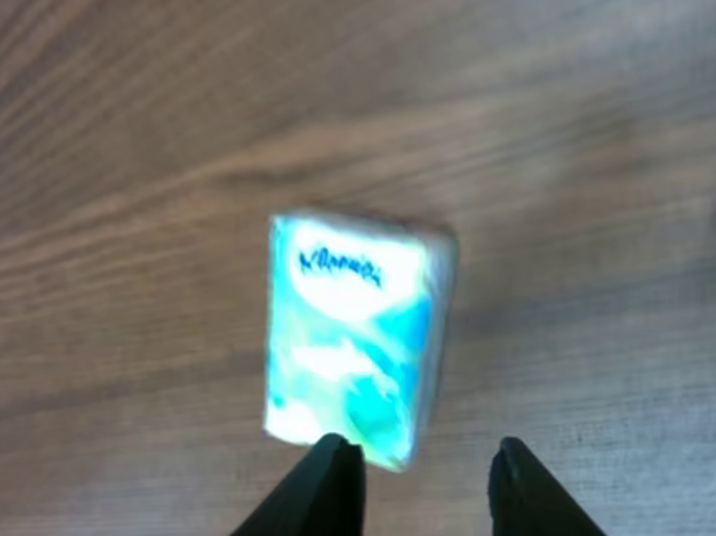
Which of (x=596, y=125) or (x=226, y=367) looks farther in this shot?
(x=226, y=367)

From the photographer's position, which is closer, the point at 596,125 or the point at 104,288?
the point at 596,125

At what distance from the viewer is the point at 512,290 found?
0.164 metres

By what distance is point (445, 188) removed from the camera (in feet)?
0.542

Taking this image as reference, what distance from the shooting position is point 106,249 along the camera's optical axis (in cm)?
22.9

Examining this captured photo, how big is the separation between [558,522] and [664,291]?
109 millimetres

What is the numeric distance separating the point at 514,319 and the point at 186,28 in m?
0.147

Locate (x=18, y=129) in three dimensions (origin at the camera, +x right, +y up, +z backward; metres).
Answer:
(-0.135, 0.056, -0.232)

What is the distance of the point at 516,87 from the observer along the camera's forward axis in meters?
0.149

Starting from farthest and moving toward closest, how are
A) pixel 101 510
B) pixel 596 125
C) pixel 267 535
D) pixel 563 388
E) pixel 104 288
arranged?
pixel 101 510 → pixel 104 288 → pixel 563 388 → pixel 596 125 → pixel 267 535

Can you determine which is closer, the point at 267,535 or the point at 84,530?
the point at 267,535

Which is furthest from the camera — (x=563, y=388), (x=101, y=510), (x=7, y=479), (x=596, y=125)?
(x=7, y=479)

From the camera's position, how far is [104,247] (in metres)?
0.230

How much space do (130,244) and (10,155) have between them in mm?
66

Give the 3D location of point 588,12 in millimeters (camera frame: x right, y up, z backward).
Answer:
(62, 69, -137)

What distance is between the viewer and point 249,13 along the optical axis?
0.583 ft

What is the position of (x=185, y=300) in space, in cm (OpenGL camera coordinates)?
(-6.7, -1.3, -22.0)

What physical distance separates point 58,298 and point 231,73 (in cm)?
13.4

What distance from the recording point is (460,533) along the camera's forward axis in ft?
0.643

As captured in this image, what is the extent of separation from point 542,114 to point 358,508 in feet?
0.376

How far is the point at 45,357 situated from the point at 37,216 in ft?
0.222

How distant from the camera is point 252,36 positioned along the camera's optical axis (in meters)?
0.179

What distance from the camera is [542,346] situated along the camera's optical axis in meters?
0.165
